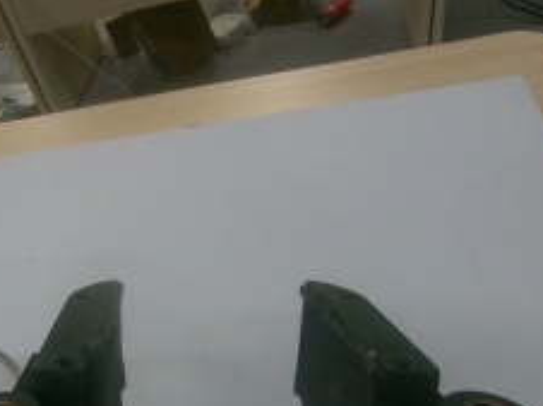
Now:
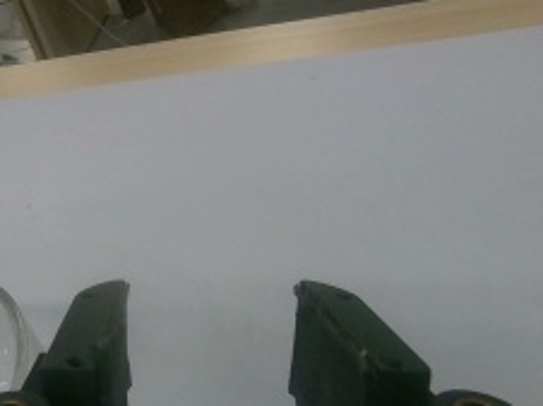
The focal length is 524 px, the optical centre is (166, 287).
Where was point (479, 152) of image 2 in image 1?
[444, 200]
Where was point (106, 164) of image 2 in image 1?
[102, 218]
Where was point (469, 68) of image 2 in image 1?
[434, 119]
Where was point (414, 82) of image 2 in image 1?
[384, 134]
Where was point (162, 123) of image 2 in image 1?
[153, 177]
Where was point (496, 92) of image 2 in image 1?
[458, 142]
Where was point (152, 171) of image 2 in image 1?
[145, 224]
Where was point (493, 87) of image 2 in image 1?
[456, 137]
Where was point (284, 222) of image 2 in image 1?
[267, 270]
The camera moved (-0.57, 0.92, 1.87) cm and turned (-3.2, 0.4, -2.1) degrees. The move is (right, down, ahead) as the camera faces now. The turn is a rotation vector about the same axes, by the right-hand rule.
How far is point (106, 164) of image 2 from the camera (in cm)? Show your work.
In image 1: (102, 218)
Lens distortion: small
Without the rotation = (102, 218) rotated by (3.2, -0.4, 2.1) degrees = (101, 186)
Disparity in y = 186 - 164 = 22 px
Pixels from centre = 186 - 287 = -101 px
Depth = (focal length * move down - pixels from centre * move ahead) / disparity = (524 * 0.92 - (-101) * 1.87) / 22 = (482.08 - (-188.87)) / 22 = 670.95 / 22 = 30.5 cm
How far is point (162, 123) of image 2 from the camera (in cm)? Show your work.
In image 1: (153, 177)
Lens distortion: small
Without the rotation = (153, 177) rotated by (3.2, -0.4, 2.1) degrees = (154, 146)
Disparity in y = 146 - 123 = 23 px
Pixels from centre = 146 - 287 = -141 px
Depth = (focal length * move down - pixels from centre * move ahead) / disparity = (524 * 0.92 - (-141) * 1.87) / 23 = (482.08 - (-263.67)) / 23 = 745.75 / 23 = 32.4 cm
